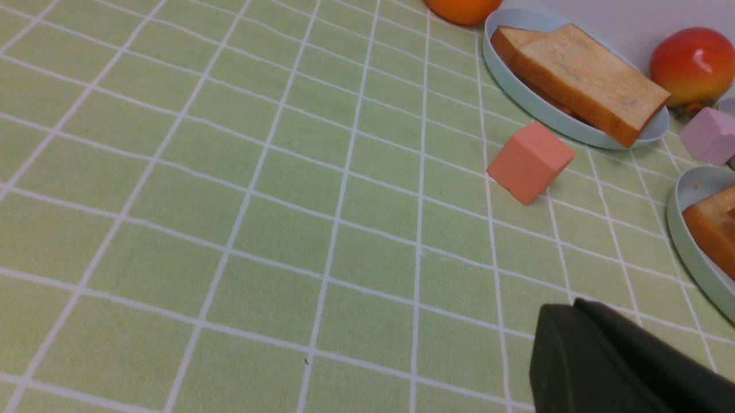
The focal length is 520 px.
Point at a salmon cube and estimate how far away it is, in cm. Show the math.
Pixel: (531, 161)
Edges: (506, 189), (553, 134)
Apparent size = sqrt((553 - 506)**2 + (189 - 134)**2) = 72 px
Physical size ~ 4.7 cm
Depth = focal length * physical size / apparent size = 520 * 4.7 / 72 = 33.9 cm
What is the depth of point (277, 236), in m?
0.27
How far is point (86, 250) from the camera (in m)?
0.23
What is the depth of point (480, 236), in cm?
33.3
